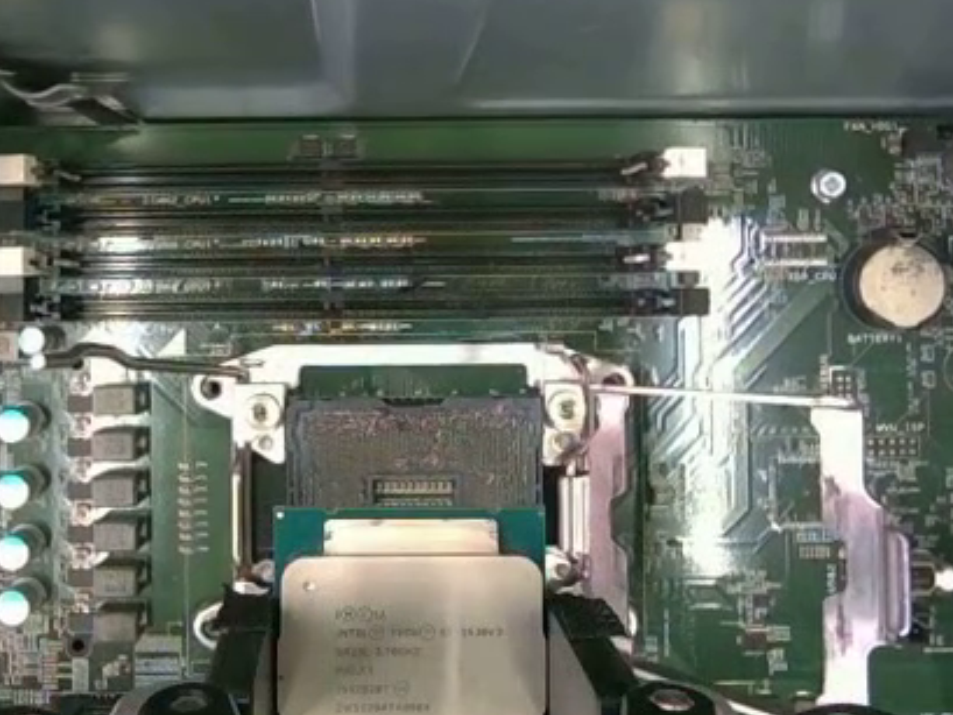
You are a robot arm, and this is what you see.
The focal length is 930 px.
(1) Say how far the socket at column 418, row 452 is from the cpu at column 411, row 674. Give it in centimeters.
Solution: 7
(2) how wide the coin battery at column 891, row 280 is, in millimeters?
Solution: 23
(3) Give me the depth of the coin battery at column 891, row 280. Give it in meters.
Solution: 0.21
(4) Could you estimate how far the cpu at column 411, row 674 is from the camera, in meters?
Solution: 0.15
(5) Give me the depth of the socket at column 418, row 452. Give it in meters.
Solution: 0.21
